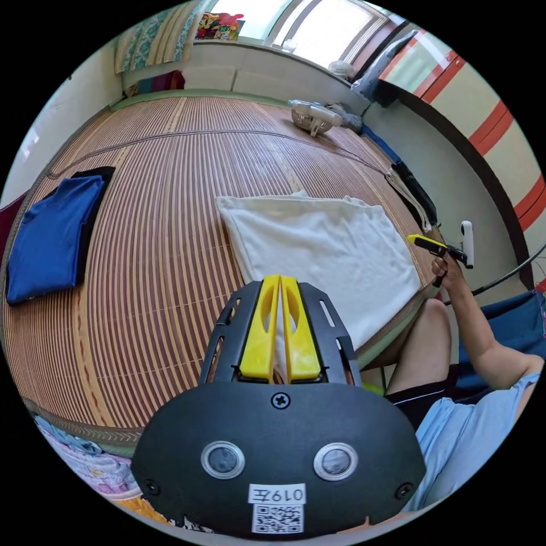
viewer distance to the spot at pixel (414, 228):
67 centimetres
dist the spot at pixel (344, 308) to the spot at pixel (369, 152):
155 centimetres
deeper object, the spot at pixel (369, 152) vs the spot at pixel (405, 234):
the spot at pixel (369, 152)
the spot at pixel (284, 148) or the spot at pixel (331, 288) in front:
the spot at pixel (331, 288)
